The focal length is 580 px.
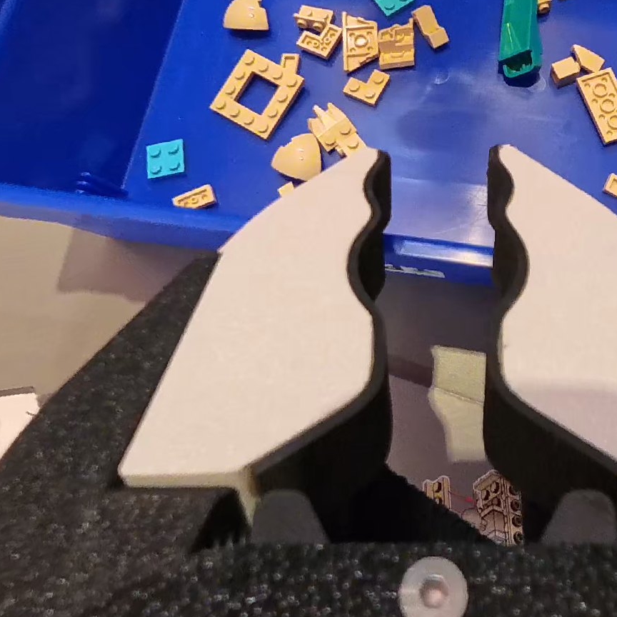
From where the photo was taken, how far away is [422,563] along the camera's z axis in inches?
2.18

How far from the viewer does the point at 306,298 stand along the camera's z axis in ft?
0.29

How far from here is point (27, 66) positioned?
0.22 m

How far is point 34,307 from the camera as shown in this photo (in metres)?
0.28

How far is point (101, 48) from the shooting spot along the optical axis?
246 mm

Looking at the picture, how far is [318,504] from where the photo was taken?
7.9cm

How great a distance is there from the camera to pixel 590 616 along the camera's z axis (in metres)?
0.05

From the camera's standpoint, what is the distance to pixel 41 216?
0.628 ft
